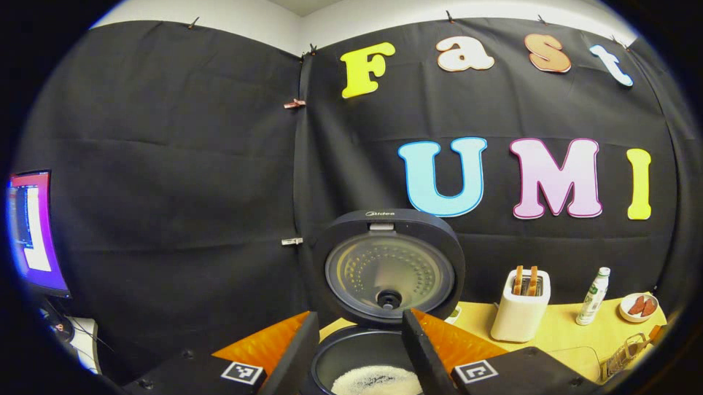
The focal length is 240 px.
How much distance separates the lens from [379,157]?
906 millimetres

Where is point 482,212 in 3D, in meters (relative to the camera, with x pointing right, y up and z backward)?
(0.442, -0.055, -0.699)

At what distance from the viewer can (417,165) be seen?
829 millimetres

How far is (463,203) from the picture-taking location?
0.736 metres

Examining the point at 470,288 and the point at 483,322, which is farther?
the point at 470,288

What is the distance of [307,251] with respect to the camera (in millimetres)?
1046

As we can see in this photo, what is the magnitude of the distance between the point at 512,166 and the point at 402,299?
0.623m

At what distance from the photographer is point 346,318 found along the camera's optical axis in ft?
1.238

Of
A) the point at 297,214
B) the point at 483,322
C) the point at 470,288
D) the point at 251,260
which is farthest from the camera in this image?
the point at 297,214

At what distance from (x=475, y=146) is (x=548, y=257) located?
0.510m

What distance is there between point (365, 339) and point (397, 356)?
0.078m

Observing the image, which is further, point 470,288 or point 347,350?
point 470,288

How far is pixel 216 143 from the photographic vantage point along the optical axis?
0.761 metres

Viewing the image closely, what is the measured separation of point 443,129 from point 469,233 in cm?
43.4

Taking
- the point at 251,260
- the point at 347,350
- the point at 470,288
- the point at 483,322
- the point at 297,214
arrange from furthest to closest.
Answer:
1. the point at 297,214
2. the point at 251,260
3. the point at 470,288
4. the point at 483,322
5. the point at 347,350

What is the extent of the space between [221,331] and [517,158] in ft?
4.290

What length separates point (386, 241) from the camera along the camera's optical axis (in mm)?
317

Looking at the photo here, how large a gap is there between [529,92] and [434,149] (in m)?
0.467

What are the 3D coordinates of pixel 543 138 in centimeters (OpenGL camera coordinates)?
(65.0, 23.6, -57.1)

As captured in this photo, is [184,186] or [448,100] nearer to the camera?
[184,186]

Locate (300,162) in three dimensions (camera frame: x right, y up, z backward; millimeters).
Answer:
(-238, 189, -1066)

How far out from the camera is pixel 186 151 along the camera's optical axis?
0.660m

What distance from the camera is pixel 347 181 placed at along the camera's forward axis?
0.945 m
